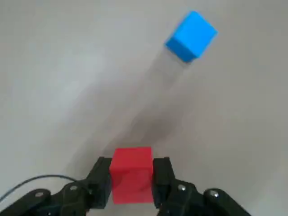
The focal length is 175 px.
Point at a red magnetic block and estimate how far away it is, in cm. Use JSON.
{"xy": [131, 175], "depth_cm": 12.3}
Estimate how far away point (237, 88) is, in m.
0.233
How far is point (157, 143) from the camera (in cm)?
21.9
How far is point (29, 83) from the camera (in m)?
0.185
